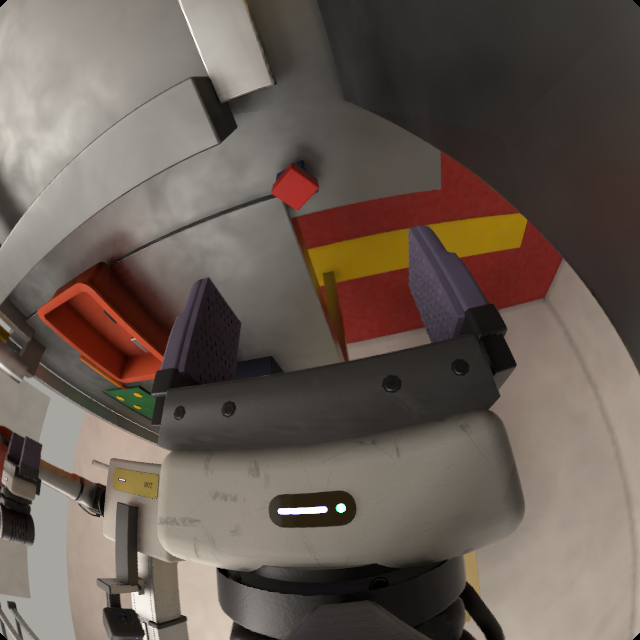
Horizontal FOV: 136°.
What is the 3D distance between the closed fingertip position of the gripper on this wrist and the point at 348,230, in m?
1.19

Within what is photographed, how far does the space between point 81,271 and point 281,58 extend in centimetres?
37.5

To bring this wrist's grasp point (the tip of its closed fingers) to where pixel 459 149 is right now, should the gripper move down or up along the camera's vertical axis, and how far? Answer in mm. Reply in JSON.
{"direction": "up", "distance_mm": 24}

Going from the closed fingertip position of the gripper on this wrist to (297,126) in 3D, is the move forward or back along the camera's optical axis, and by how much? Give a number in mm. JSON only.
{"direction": "forward", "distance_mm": 69}

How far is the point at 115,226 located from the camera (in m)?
0.24

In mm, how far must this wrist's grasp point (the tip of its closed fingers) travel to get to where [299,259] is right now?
186

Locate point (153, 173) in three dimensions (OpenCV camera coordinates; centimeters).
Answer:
(-11.1, -9.8, 13.7)

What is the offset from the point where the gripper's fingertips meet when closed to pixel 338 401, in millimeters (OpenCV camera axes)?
(8, 39, -68)

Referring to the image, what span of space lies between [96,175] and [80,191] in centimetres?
2.3

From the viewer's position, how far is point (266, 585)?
0.116 feet

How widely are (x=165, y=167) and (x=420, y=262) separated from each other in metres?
0.16

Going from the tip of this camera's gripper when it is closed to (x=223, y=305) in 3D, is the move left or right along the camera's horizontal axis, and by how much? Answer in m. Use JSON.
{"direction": "left", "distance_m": 0.046}

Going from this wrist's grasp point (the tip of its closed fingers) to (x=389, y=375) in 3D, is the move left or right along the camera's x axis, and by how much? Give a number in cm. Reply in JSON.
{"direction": "right", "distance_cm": 2.0}

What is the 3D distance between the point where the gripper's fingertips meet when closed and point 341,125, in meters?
0.17

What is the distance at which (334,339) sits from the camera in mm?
459

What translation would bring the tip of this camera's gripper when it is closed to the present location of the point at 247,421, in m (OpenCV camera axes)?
(-0.015, 0.046, -0.066)

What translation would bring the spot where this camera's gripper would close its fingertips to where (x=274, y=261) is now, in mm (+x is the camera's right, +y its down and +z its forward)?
(-50, -49, 177)

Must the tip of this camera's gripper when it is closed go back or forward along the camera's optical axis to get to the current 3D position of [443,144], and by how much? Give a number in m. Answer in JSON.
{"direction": "back", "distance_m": 0.070}

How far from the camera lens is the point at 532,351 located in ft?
5.00

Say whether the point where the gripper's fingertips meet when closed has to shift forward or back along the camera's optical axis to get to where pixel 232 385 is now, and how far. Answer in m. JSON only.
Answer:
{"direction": "back", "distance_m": 0.058}
